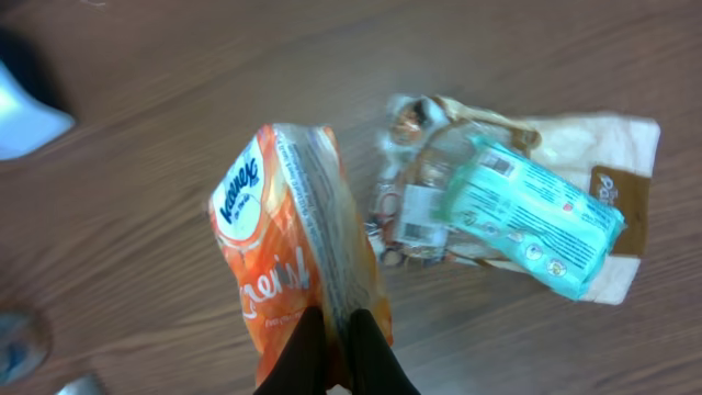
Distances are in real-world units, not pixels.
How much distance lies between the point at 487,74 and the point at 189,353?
1.282ft

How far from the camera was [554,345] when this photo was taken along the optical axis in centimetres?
31.0

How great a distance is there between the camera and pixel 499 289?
31.6 cm

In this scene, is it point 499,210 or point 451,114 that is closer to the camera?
point 499,210

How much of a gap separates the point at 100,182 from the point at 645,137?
1.663 ft

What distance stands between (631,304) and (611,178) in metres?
0.115

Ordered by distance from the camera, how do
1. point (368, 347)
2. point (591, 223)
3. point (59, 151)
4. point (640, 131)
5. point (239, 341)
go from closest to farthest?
point (368, 347)
point (591, 223)
point (640, 131)
point (239, 341)
point (59, 151)

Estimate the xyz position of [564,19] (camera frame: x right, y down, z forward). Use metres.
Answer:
(0.190, -0.155, 0.309)

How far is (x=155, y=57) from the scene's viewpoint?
357 millimetres

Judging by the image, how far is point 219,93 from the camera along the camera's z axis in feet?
1.143

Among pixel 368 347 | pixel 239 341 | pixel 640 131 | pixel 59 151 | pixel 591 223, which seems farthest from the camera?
pixel 59 151

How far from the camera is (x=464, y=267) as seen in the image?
32.0cm

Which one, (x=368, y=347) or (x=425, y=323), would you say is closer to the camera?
(x=368, y=347)

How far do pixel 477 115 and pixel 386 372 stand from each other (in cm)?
27.5

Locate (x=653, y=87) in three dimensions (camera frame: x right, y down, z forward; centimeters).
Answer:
(26.0, -9.2, 30.1)

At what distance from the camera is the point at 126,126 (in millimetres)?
361

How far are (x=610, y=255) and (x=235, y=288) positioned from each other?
33.1 cm

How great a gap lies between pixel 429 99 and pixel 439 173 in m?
0.062

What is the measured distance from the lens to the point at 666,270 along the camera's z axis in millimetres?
298

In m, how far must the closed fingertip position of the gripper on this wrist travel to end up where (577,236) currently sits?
0.224

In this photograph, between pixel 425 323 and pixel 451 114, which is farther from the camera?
pixel 425 323

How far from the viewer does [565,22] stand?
0.309m

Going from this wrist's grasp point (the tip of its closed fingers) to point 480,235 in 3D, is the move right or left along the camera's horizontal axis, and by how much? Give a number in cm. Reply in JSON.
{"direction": "right", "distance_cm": 9.8}

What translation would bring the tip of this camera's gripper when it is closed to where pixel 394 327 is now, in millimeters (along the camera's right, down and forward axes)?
(43, 87, 233)

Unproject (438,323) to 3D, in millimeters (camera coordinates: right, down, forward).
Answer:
(82, 116, 323)

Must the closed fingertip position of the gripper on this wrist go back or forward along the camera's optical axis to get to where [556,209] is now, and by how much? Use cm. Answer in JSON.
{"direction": "forward", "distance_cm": 16.0}

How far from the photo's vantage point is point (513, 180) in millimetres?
263
